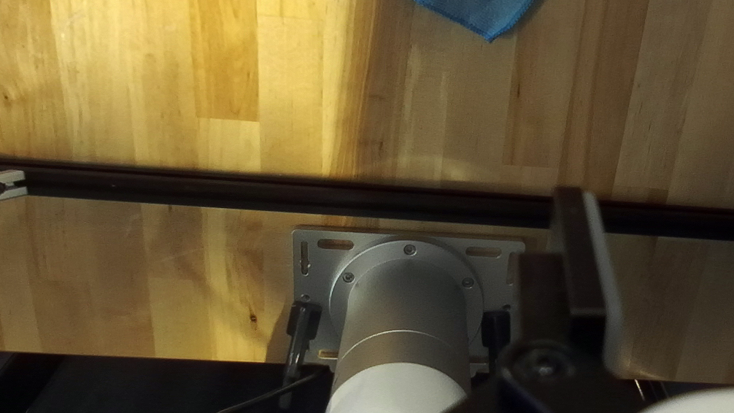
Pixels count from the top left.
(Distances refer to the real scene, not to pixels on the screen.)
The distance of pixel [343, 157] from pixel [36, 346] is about thirty-one centimetres.
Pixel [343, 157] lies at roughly fifty-nine centimetres from the camera.
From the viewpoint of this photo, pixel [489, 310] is sixty-three centimetres away.
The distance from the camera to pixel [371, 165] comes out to sixty centimetres.
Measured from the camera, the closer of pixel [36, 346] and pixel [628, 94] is pixel [628, 94].
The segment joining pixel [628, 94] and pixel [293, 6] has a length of twenty-five centimetres.
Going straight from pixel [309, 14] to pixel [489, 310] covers twenty-seven centimetres.
